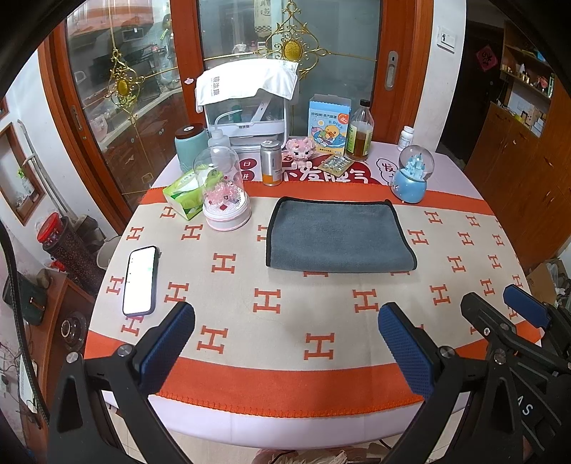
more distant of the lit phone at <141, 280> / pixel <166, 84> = pixel <166, 84>
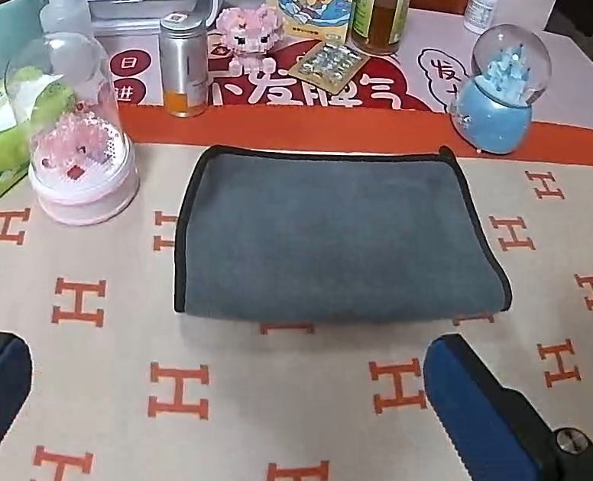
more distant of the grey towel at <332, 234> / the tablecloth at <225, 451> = grey towel
